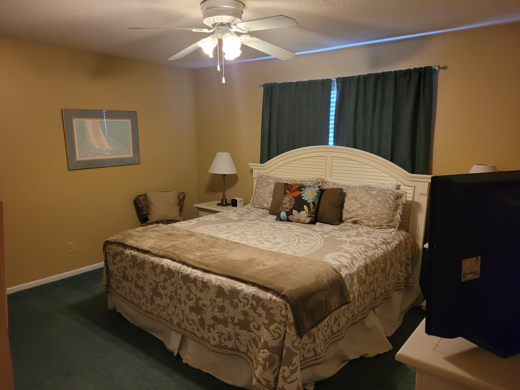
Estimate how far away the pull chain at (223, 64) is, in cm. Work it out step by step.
Edges: (222, 40), (223, 83)
Real span ~ 30.5 cm
Span in pixels = sqrt((223 - 222)**2 + (83 - 40)**2) = 43 px
Focal length ~ 390 px
Depth = focal length * real span / span in pixels = 390 * 30.5 / 43 = 276.6 cm
